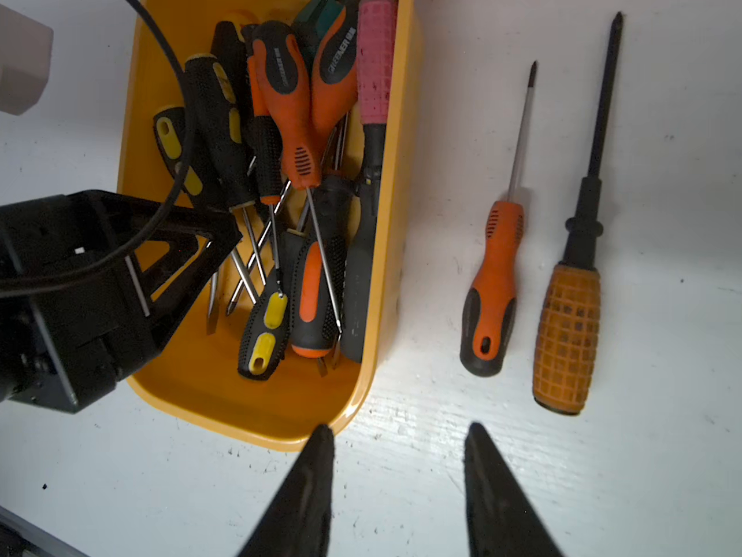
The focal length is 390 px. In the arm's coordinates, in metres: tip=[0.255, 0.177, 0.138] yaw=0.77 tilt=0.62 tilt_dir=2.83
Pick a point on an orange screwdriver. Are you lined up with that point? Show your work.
Orange screwdriver: at (490, 301)
Spot straight below the gripper: (462, 347)
Offset right in the image ≈ 0.015 m
Offset up in the image ≈ 0.022 m
Image right, in the arm's axes = (cos(yaw), sin(yaw)) = (cos(0.77), sin(0.77)) = (0.718, 0.696)
Image up, in the arm's axes = (-sin(yaw), cos(yaw)) = (-0.696, 0.718)
Move = offset right * image right + offset up * image up = 0.015 * (0.718, 0.696) + 0.022 * (-0.696, 0.718) = (-0.005, 0.026) m
New position = tip + move = (0.255, 0.177) + (-0.005, 0.026) = (0.250, 0.203) m
Distance to move = sqrt((-0.005)^2 + 0.026^2) = 0.026 m
Lined up (within 0.02 m)? 0.026 >= 0.02, so no
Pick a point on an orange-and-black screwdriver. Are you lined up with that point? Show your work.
Orange-and-black screwdriver: at (567, 324)
Spot straight below the gripper: (462, 347)
Offset right in the image ≈ 0.049 m
Offset up in the image ≈ 0.013 m
Image right, in the arm's axes = (cos(yaw), sin(yaw)) = (cos(0.77), sin(0.77)) = (0.718, 0.696)
Image up, in the arm's axes = (-sin(yaw), cos(yaw)) = (-0.696, 0.718)
Move = offset right * image right + offset up * image up = 0.049 * (0.718, 0.696) + 0.013 * (-0.696, 0.718) = (0.026, 0.043) m
New position = tip + move = (0.255, 0.177) + (0.026, 0.043) = (0.281, 0.220) m
Distance to move = sqrt(0.026^2 + 0.043^2) = 0.050 m
Lined up (within 0.02 m)? 0.050 >= 0.02, so no
